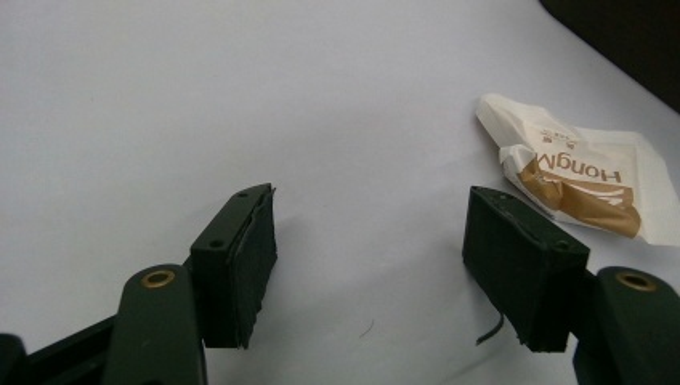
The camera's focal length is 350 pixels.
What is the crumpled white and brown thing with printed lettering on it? It is a small, crumpled paper-like packet or wrapper.
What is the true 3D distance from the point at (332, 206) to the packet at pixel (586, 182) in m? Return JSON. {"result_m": 0.083}
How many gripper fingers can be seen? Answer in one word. Two
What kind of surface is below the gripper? A plain, pale, smooth surface
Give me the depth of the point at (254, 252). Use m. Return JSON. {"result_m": 0.077}
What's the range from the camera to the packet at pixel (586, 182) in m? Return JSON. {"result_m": 0.113}
